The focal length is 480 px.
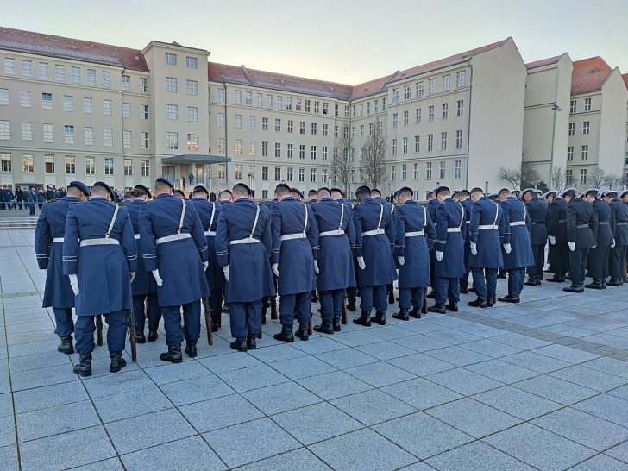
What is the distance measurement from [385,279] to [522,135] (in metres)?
53.7

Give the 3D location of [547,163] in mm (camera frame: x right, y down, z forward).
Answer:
(26298, -8118, 53562)

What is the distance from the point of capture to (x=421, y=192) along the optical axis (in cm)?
5500

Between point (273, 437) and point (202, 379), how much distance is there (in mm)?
1479

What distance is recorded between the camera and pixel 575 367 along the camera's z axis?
214 inches

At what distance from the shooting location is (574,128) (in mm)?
58375

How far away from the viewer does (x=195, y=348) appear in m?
5.75

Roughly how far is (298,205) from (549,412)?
3.74m

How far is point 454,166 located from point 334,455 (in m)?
50.0

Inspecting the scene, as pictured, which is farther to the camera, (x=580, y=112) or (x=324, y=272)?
(x=580, y=112)

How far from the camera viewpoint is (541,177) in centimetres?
5272

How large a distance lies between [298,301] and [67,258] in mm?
2920

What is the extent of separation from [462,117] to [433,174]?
705cm

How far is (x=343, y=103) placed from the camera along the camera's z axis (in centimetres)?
6769

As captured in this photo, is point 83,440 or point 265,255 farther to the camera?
point 265,255

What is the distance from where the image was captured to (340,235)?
6969 millimetres

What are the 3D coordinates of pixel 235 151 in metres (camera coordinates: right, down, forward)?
(-9.82, -10.46, 59.12)

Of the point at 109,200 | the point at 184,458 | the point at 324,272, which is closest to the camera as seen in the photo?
the point at 184,458

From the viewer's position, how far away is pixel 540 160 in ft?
179

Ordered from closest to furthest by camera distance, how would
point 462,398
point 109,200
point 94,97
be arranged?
point 462,398
point 109,200
point 94,97

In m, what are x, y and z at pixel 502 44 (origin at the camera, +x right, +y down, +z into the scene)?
(19.90, -20.18, 50.19)

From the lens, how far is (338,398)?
14.7 feet

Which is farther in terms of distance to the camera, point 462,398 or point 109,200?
point 109,200
